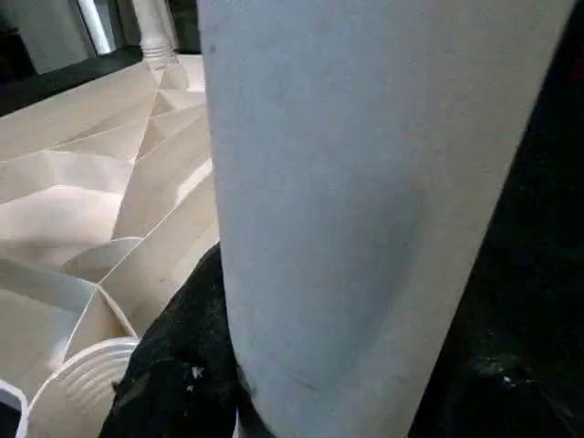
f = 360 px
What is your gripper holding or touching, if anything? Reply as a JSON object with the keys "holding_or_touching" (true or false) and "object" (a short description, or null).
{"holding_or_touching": true, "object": "a smooth, pale grey-white piece with a rounded end"}

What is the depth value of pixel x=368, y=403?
about 69 millimeters

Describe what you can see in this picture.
A large, smooth, pale grey-white piece fills the middle of the view between dark gripper parts, with a cream-coloured ribbed plastic structure behind it on the left and a white post standing at the top.

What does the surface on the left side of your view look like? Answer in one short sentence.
It is a cream-coloured, plastic-looking surface divided by raised ribs.

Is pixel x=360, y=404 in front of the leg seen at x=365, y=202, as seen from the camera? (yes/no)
no

